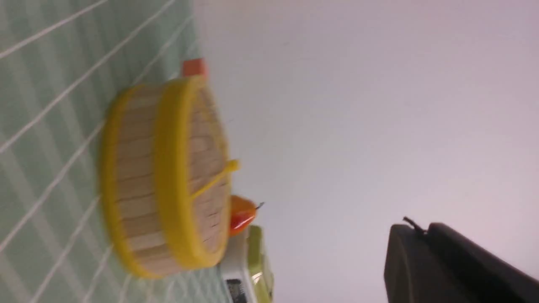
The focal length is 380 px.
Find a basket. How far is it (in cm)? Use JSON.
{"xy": [130, 176], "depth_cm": 34.7}
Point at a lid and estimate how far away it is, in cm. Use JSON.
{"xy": [172, 168], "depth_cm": 34.7}
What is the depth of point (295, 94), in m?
0.749
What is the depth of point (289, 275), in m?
0.951
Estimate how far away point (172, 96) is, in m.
0.365
